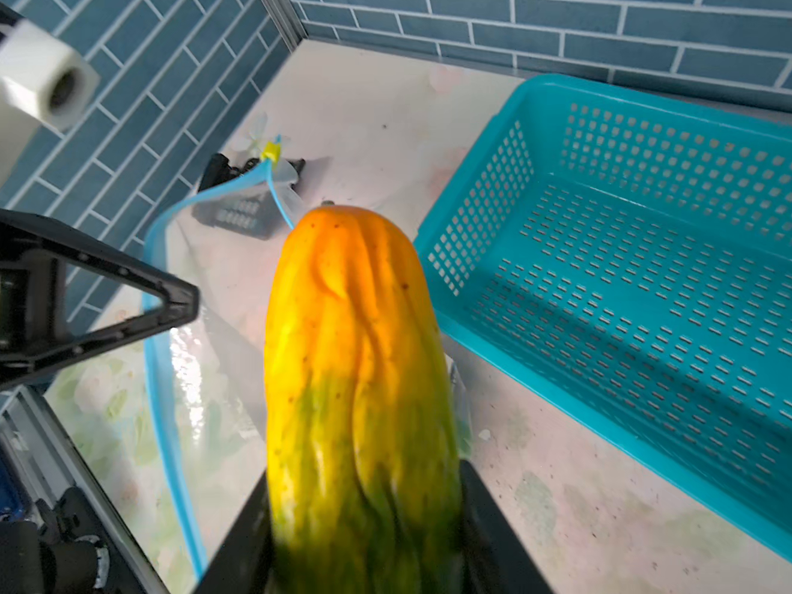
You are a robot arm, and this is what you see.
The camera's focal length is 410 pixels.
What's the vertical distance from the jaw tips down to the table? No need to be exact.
33 cm
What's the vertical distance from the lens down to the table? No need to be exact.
43 cm
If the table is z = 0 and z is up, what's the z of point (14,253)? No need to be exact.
36 cm
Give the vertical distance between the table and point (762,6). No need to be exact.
10 cm
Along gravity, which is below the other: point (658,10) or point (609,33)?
point (609,33)
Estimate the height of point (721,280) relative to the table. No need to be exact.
0 cm
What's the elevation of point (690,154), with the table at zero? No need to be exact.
8 cm
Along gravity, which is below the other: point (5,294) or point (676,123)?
point (676,123)
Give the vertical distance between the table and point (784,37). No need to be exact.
7 cm
